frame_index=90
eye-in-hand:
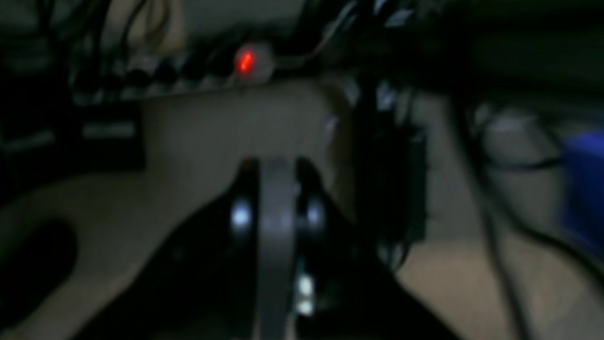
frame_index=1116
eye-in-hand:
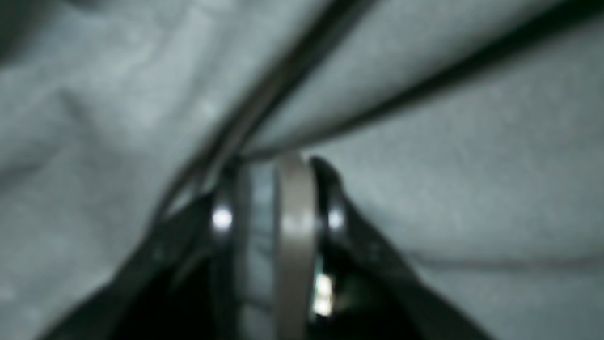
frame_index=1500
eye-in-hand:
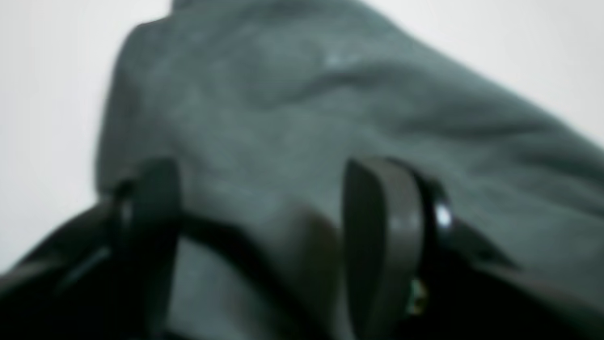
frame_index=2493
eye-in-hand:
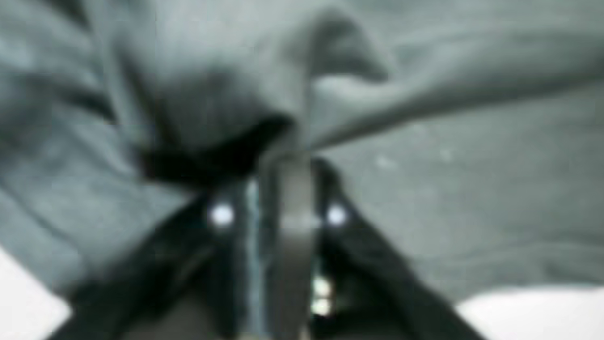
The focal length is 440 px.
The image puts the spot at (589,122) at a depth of 5.5 in.
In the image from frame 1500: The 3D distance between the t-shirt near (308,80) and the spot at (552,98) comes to 4.6 in.
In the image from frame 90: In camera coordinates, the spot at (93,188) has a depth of 26.6 in.
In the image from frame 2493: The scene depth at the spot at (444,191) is 5.2 in.
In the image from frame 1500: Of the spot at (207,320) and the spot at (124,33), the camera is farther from the spot at (124,33).
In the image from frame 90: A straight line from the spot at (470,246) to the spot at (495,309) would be 5.1 in long.
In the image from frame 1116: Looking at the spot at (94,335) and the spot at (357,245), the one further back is the spot at (357,245).
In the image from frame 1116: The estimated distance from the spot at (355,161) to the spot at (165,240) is 2.2 in.
